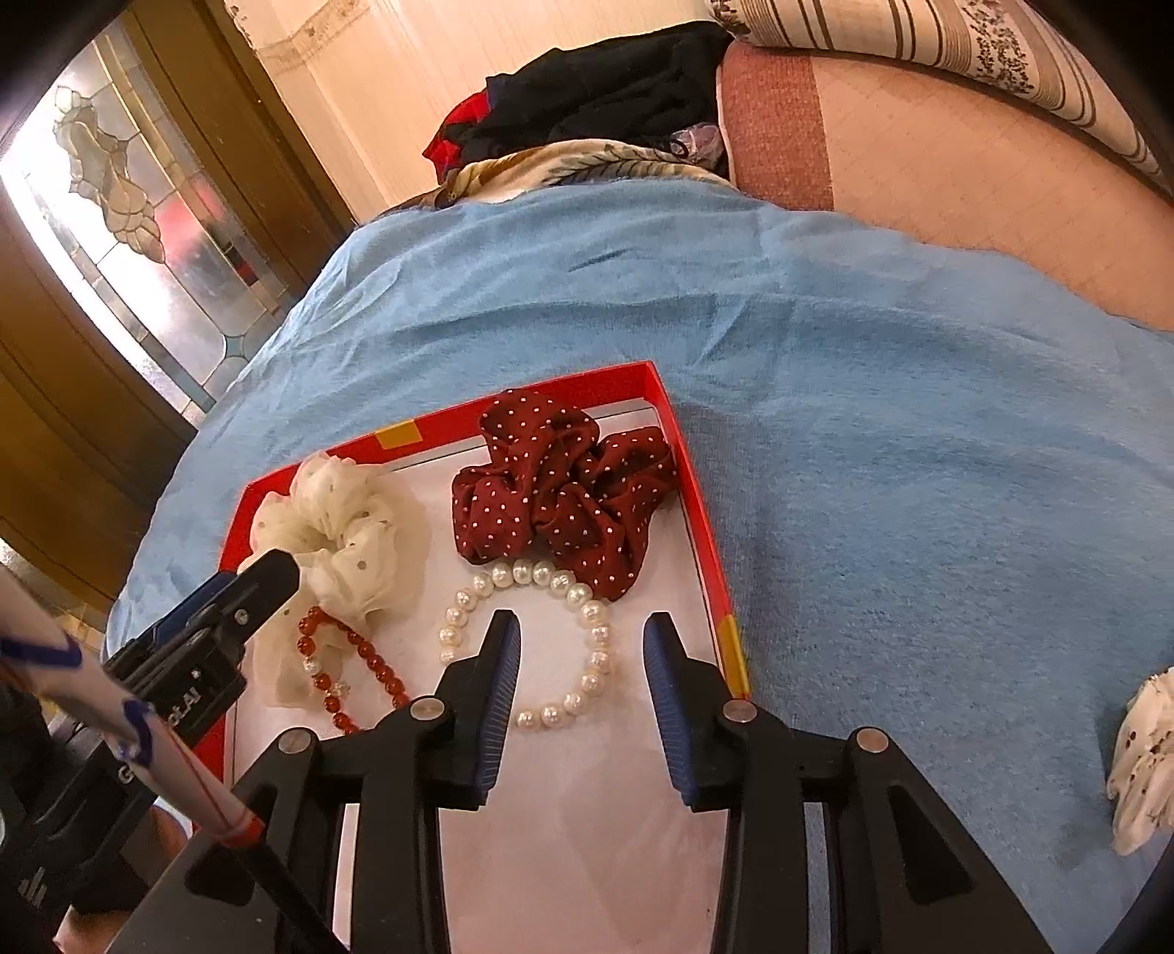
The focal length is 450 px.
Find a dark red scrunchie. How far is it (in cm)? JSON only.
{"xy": [557, 492], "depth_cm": 16.4}
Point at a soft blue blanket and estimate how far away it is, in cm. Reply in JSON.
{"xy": [880, 439], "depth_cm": 17.2}
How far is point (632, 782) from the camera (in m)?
0.132
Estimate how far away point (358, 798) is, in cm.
6.3
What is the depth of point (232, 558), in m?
0.218
